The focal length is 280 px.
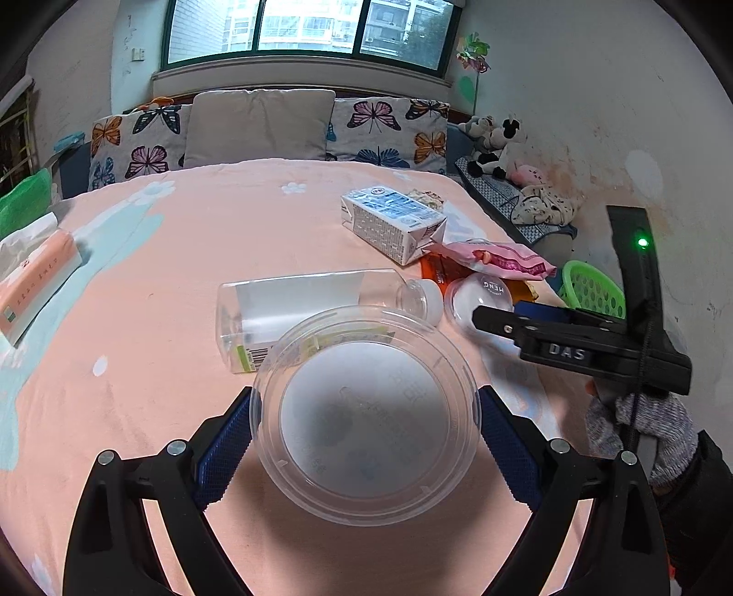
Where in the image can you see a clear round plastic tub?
[364,415]

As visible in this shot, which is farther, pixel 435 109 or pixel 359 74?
pixel 359 74

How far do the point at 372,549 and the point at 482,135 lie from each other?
1.557 m

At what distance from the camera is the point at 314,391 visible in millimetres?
120

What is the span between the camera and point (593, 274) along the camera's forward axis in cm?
39.1

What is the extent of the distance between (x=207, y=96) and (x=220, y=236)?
1.010 metres

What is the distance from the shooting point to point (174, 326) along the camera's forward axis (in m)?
0.194

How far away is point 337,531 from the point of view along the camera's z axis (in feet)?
0.398

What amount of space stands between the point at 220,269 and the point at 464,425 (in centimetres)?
24.8

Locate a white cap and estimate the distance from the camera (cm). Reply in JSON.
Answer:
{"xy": [432, 302], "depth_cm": 21.2}

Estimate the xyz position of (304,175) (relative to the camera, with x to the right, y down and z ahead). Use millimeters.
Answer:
(-103, -232, 432)

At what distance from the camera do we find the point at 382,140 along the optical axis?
1001 mm

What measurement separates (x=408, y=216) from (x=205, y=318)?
0.214 metres

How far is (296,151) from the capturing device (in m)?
0.939

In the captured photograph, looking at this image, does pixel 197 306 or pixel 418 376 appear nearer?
pixel 418 376

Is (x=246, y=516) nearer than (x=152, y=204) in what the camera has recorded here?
Yes

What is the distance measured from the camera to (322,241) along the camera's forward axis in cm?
30.3

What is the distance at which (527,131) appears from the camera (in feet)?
3.353

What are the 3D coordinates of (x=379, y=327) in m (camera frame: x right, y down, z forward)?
(0.007, 0.007, 0.132)

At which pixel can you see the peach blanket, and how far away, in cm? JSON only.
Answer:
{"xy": [183, 257], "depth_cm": 25.2}
